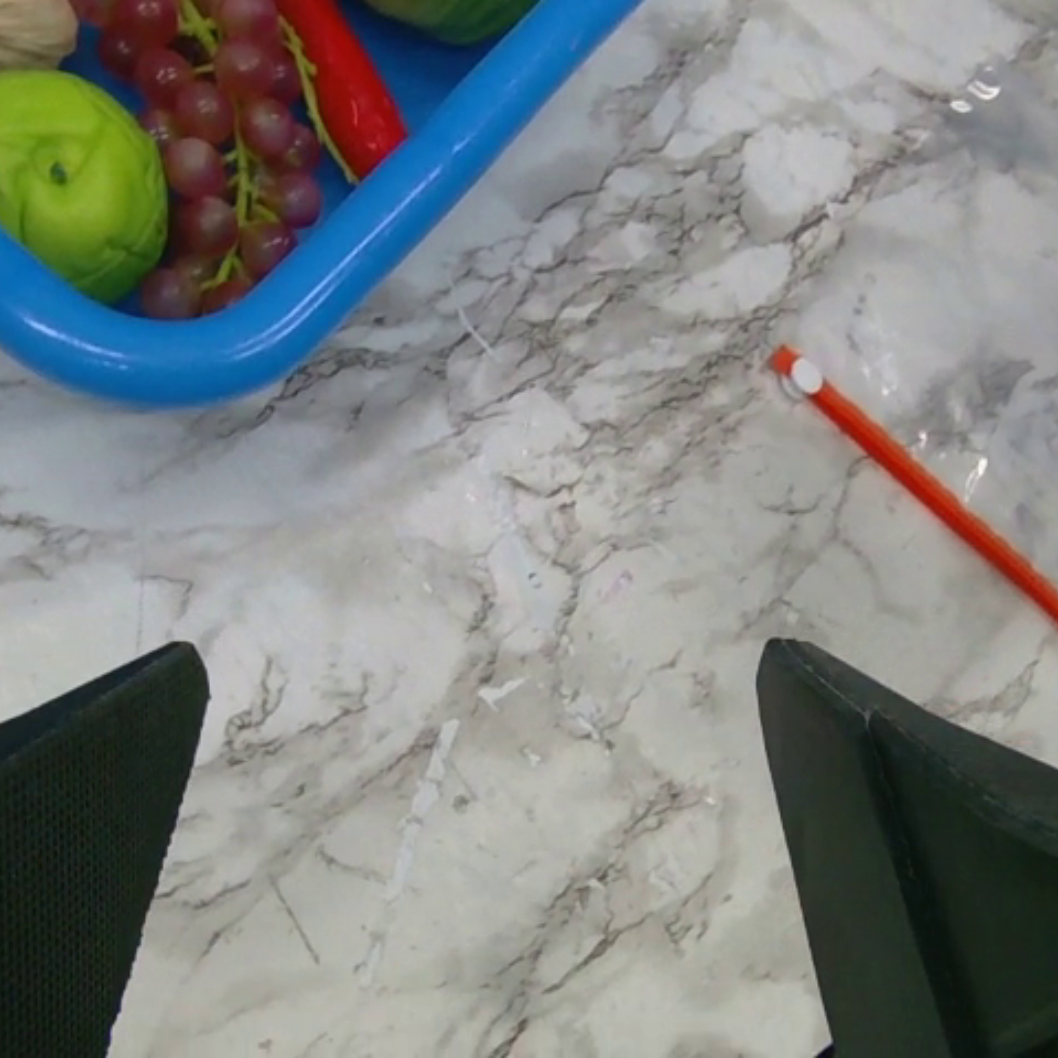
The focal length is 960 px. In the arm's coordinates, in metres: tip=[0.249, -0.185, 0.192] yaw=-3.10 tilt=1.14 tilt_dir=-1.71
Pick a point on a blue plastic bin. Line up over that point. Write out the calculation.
Blue plastic bin: pixel (124, 358)
Spot straight below the gripper: (301, 717)
Gap right in the image: about -0.057 m
Gap up in the image: about 0.064 m
Image right, in the arm's axes = (cos(yaw), sin(yaw)) = (cos(-3.10), sin(-3.10)) = (-0.999, -0.042)
Image up, in the arm's axes = (-sin(yaw), cos(yaw)) = (0.042, -0.999)
Move = gap right * image right + gap up * image up = -0.057 * (-0.999, -0.042) + 0.064 * (0.042, -0.999) = (0.060, -0.062) m
Target = tip + move = (0.249, -0.185) + (0.060, -0.062) = (0.309, -0.247) m
Distance to move = sqrt(0.060^2 + (-0.062)^2) = 0.086 m
Already lined up (within 0.02 m)? 0.086 >= 0.02, so no
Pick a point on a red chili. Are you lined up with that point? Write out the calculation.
Red chili: pixel (358, 111)
Spot straight below the gripper: (301, 717)
Gap right in the image: about 0.003 m
Gap up in the image: about 0.202 m
Image right, in the arm's axes = (cos(yaw), sin(yaw)) = (cos(-3.10), sin(-3.10)) = (-0.999, -0.042)
Image up, in the arm's axes = (-sin(yaw), cos(yaw)) = (0.042, -0.999)
Move = gap right * image right + gap up * image up = 0.003 * (-0.999, -0.042) + 0.202 * (0.042, -0.999) = (0.005, -0.202) m
Target = tip + move = (0.249, -0.185) + (0.005, -0.202) = (0.254, -0.387) m
Distance to move = sqrt(0.005^2 + (-0.202)^2) = 0.202 m
Lined up (within 0.02 m)? 0.202 >= 0.02, so no
